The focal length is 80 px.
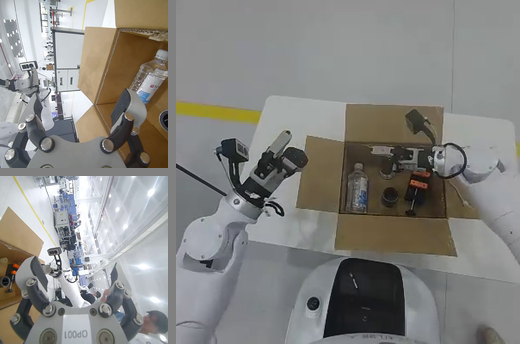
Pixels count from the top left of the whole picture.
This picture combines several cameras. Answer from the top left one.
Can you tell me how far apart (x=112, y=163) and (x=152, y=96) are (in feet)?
0.94

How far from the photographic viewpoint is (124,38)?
195 millimetres

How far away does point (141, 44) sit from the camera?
22.0 cm

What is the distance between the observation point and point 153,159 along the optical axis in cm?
17.2

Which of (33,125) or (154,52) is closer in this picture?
(33,125)

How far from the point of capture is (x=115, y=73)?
9.67 inches

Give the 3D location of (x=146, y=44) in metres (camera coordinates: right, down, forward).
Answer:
(0.172, -0.106, 0.226)

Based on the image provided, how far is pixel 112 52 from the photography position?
8.17 inches

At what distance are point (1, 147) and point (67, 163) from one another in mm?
562

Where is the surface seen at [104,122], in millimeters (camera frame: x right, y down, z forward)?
(59, 111, 237)

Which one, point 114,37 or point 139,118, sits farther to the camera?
point 114,37

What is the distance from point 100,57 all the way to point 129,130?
200 mm

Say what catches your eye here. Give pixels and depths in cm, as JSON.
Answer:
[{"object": "box", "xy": [132, 61], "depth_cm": 24.1}, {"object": "bottle", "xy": [152, 78], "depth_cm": 21.3}]

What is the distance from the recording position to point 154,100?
25.6 centimetres

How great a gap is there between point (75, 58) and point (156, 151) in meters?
0.83

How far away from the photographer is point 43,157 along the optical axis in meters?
0.05

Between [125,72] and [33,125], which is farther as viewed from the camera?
[125,72]

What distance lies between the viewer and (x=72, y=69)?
0.92 meters
